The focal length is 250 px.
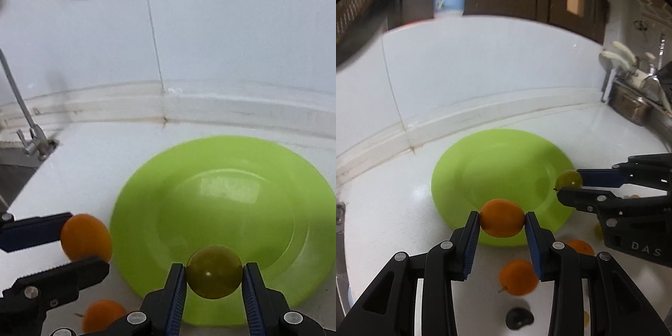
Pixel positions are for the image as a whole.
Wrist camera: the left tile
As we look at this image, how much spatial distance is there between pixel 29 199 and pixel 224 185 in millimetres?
271

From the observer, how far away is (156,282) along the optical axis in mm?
186

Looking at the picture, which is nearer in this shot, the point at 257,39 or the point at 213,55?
the point at 257,39

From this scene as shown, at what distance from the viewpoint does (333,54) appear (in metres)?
0.238

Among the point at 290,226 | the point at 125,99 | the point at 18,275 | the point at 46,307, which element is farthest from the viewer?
the point at 125,99

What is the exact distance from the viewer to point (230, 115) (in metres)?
0.345

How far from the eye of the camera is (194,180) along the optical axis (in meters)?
0.273

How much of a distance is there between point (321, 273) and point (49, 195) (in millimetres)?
330

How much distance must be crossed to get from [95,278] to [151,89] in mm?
314

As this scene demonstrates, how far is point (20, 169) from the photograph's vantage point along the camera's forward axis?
42.2cm

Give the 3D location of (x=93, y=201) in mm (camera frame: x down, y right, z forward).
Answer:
(37, -90, 291)

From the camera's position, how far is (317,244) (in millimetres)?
176

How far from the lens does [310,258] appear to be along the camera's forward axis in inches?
6.67

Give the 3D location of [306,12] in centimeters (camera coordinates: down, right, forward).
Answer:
(-18.9, 14.6, 22.0)

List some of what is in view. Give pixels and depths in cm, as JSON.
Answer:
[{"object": "green plate", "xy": [309, 183], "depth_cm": 22.5}, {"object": "green fruit", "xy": [215, 272], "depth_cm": 10.5}]

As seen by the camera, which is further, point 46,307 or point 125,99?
point 125,99

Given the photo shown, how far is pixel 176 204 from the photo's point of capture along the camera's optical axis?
10.02 inches

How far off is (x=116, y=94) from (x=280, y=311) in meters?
0.396
